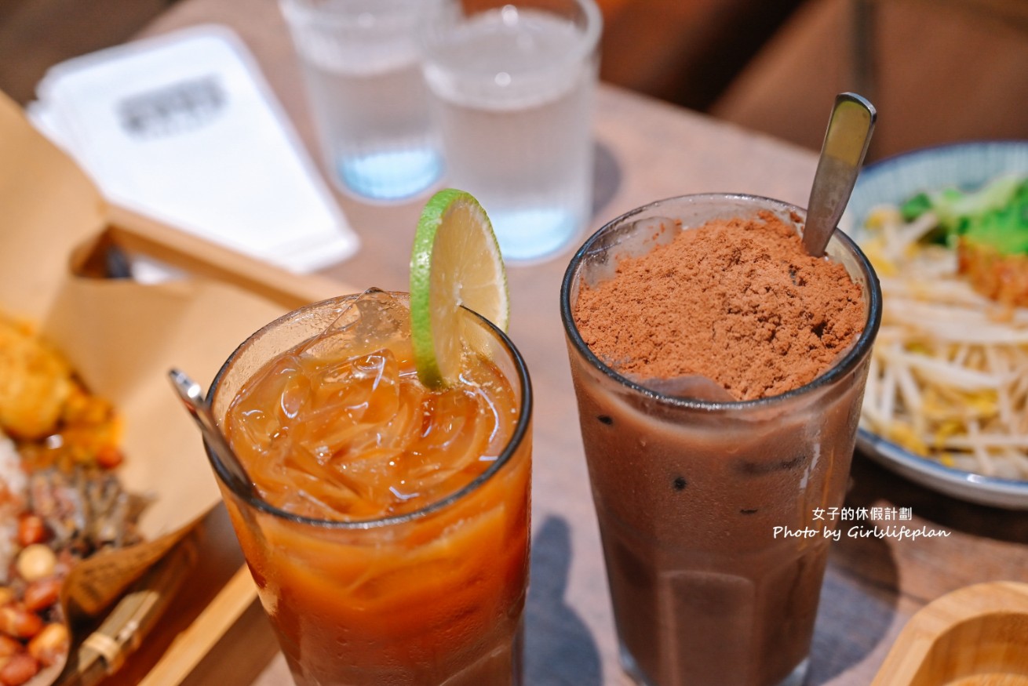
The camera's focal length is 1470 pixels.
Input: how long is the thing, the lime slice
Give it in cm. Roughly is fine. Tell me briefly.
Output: 5cm or so.
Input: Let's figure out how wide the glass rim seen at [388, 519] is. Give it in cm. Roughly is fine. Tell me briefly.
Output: Roughly 8cm.
